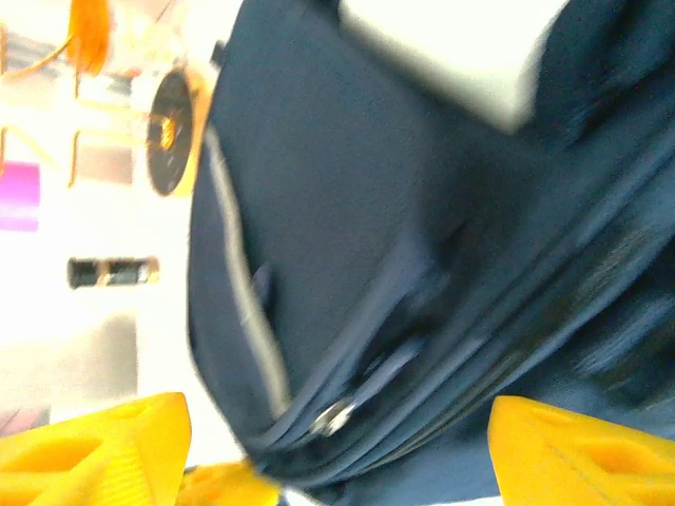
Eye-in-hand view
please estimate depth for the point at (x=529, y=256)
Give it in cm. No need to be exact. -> Roughly 10 cm
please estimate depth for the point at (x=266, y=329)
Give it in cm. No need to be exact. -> Roughly 18 cm
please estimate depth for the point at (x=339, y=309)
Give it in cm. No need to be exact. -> Roughly 14 cm
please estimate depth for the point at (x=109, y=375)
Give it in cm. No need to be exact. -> Roughly 67 cm
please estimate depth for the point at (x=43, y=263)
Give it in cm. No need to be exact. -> Roughly 63 cm
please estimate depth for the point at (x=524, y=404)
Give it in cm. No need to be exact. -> Roughly 8 cm
